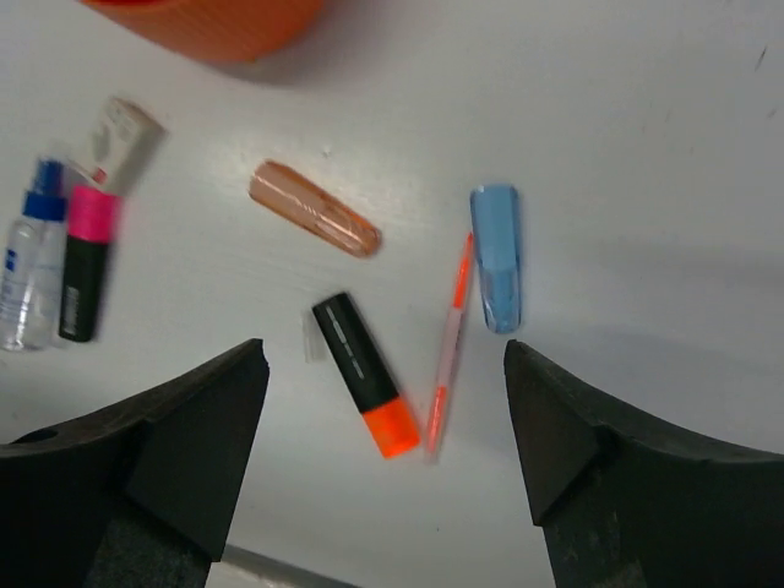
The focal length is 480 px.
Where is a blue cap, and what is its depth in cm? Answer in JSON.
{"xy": [496, 201], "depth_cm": 26.6}
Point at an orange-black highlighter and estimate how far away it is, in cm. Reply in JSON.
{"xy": [385, 410], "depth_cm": 28.8}
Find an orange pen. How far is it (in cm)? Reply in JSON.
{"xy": [450, 346], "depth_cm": 29.0}
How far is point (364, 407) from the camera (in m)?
0.29
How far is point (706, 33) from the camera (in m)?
0.25
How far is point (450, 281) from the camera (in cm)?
28.8
